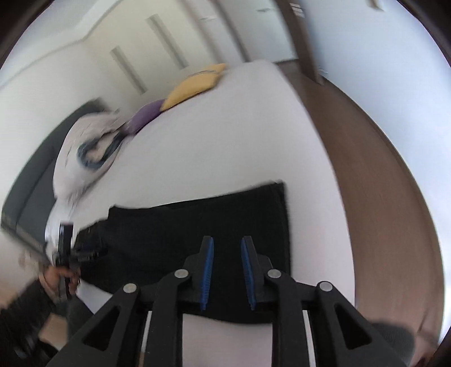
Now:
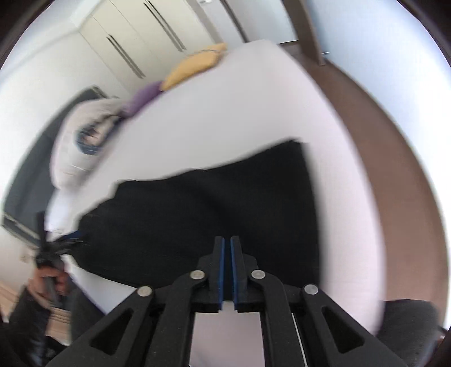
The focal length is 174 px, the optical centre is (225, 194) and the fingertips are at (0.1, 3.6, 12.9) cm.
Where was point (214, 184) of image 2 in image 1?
[200, 216]
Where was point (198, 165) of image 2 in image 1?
[188, 197]
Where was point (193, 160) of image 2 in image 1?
[184, 191]
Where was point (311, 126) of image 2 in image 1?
[296, 164]
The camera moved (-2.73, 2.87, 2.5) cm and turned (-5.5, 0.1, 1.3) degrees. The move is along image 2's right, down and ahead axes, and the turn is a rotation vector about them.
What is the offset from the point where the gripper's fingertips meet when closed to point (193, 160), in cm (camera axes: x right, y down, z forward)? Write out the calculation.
In image 1: (184, 191)
Lens distortion: small
With the camera's turn undone = (184, 191) rotated by (5.5, -0.1, -1.3) degrees = (183, 175)
Parallax in y = 175 - 160 = 15 px
Pixels from centre = 175 - 194 = -19 px
Depth = (focal length * move down - pixels from centre * move ahead) / parallax = (174 * 2.87 - (-19) * 2.5) / 15 = (499.38 - (-47.5)) / 15 = 546.88 / 15 = 36.5 cm
Right of the camera ≈ -6.9 cm
Down from the camera ≈ -7.2 cm
From the fingertips = (right, down, depth) - fingertips = (-6.9, -7.2, 36.5) - (0.1, 3.6, 12.9) = (-7.0, -10.8, 23.6) cm
Between the fingers? no
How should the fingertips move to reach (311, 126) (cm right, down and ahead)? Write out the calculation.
In image 1: (296, 164)
Lens distortion: too large to triangulate
Estimated depth ≈ 26.8 cm
Right of the camera ≈ 15.5 cm
Down from the camera ≈ -12.2 cm
From the fingertips = (right, down, depth) - fingertips = (15.5, -12.2, 26.8) - (0.1, 3.6, 12.9) = (15.4, -15.8, 13.9) cm
Between the fingers? no
